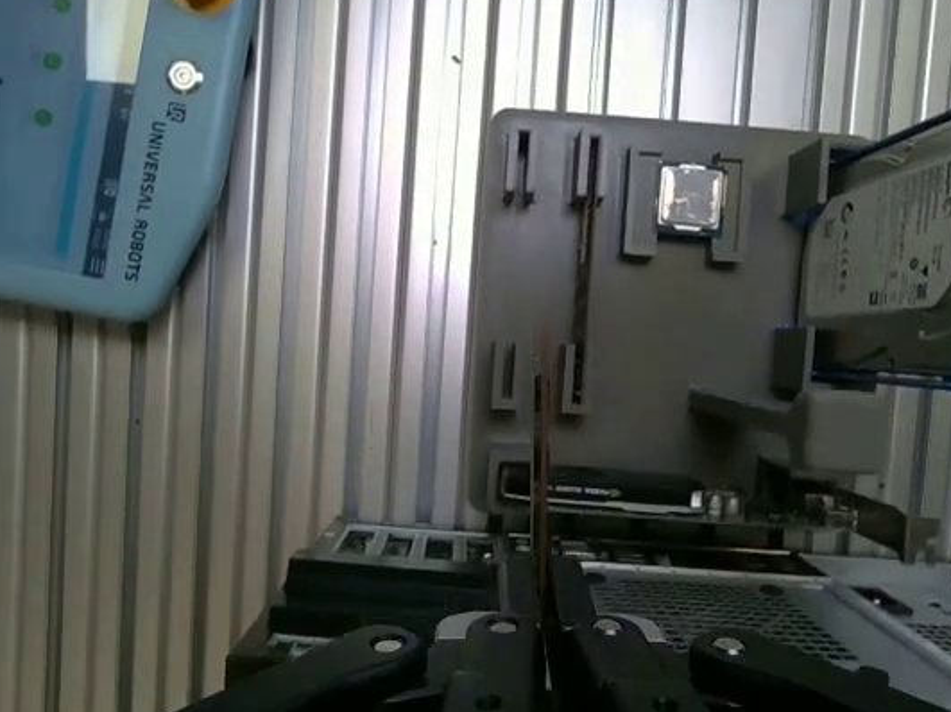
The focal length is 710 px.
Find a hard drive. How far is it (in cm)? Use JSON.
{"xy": [930, 267], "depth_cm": 27.7}
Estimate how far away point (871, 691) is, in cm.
9.9
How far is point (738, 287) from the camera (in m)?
0.381
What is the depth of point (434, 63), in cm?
37.7
